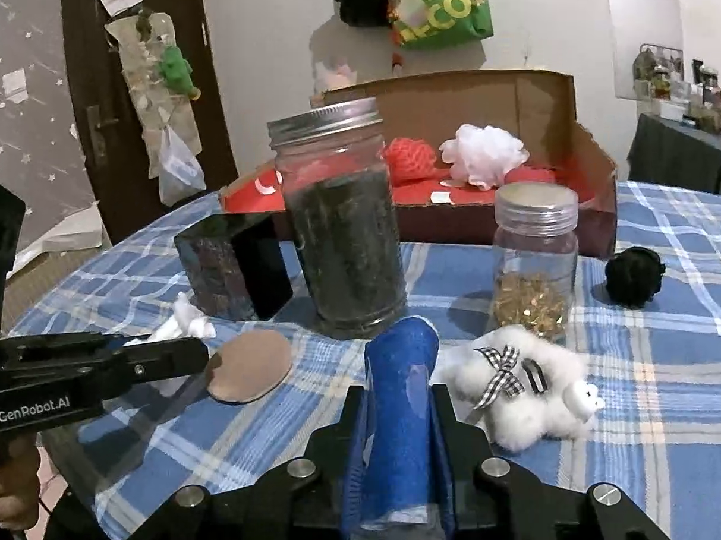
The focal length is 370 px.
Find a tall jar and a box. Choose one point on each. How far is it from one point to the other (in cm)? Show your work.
Tall jar: at (330, 152), depth ~ 15.1 cm
Box: at (534, 104), depth ~ 40.4 cm
Gap across the image ~ 28.6 cm
Depth gap = 40.4 - 15.1 = 25.3 cm
Straight-line distance = sqrt(gap across the image**2 + depth gap**2) = sqrt(28.6**2 + 25.3**2) = 38.2 cm
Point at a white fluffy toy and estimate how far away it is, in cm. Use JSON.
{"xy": [531, 391], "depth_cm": 13.8}
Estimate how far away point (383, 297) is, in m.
0.201
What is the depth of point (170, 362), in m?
0.149
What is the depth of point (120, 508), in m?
0.117
